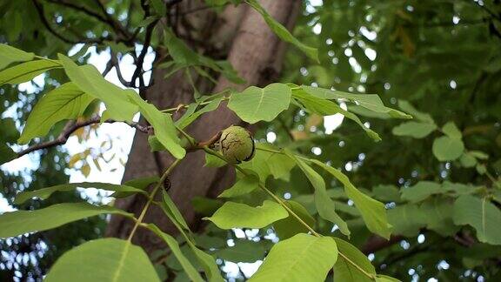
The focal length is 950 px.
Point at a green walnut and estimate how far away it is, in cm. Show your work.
Location: (237, 144)
Edges: (227, 128), (246, 160)
Size in pixels = sqrt((246 - 227)^2 + (160 - 128)^2) = 37 px
Real size ≈ 4.6 cm
Depth = focal length * real size / size in pixels = 950 * 4.6 / 37 = 118.1 cm
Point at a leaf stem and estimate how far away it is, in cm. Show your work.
Location: (151, 198)
Edges: (127, 239), (176, 159)
Size in pixels = sqrt((176 - 127)^2 + (239 - 159)^2) = 94 px
Real size ≈ 11.6 cm
Depth = focal length * real size / size in pixels = 950 * 11.6 / 94 = 117.2 cm
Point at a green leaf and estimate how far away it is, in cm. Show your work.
Location: (71, 187)
Edges: (16, 196), (146, 192)
Size in pixels = sqrt((146 - 16)^2 + (196 - 192)^2) = 130 px
Real size ≈ 15.8 cm
Depth = focal length * real size / size in pixels = 950 * 15.8 / 130 = 115.5 cm
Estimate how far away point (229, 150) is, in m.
1.160
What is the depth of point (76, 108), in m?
1.203
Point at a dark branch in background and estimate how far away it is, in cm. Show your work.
Location: (73, 129)
Edges: (17, 153), (150, 127)
Size in pixels = sqrt((150 - 17)^2 + (153 - 127)^2) = 136 px
Real size ≈ 19.9 cm
Depth = focal length * real size / size in pixels = 950 * 19.9 / 136 = 139.0 cm
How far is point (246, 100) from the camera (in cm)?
113.3
